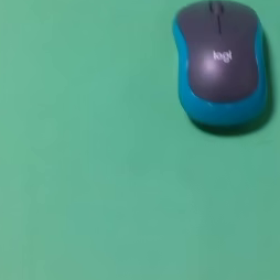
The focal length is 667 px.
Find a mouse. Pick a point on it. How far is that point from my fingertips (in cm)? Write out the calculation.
Where the fingertips would meet: at (209, 242), depth ≈ 12.4 cm
Mouse: at (219, 66), depth ≈ 40.3 cm
Forward = object depth - fingertip depth = 40.3 - 12.4 = 27.9 cm
Right of the fingertips ≈ 1.4 cm
Down from the fingertips ≈ -3.8 cm
Distance = sqrt(forward^2 + right^2 + down^2) = sqrt(27.9^2 + 1.4^2 + (-3.8)^2) = 28.2 cm
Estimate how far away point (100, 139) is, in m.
0.42
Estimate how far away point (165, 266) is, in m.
0.38
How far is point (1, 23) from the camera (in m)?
0.46
